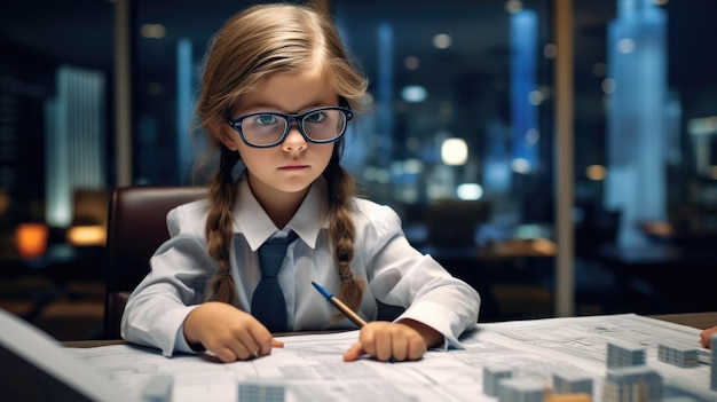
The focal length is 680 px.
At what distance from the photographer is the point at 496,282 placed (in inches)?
178

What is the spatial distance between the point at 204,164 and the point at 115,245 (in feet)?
0.91

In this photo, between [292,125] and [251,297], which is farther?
[251,297]

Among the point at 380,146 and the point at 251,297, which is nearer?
the point at 251,297

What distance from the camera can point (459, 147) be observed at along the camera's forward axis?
4.73 metres

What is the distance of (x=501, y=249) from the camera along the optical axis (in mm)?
4547

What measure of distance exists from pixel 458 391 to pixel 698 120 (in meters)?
4.61

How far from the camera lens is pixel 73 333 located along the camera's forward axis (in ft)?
12.1

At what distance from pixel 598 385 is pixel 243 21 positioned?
82 centimetres

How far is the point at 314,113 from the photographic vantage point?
1.01 metres

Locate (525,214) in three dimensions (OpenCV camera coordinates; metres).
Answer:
(1.12, 0.09, 4.59)

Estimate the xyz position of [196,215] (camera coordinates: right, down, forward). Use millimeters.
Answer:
(-287, 26, 1207)

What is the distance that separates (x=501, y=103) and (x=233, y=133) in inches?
147

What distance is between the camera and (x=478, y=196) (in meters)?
4.70

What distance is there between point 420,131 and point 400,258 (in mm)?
3501

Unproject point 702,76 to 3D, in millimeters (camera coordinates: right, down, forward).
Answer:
(2289, -830, 4527)

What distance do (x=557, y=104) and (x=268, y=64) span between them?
344 cm

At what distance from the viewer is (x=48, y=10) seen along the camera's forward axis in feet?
14.1

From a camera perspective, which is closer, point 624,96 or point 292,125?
point 292,125

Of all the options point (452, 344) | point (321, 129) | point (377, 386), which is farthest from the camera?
point (321, 129)

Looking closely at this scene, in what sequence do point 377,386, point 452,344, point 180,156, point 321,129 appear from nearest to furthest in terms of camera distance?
point 377,386 < point 452,344 < point 321,129 < point 180,156

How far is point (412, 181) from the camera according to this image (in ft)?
15.3

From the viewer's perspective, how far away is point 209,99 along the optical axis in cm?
114
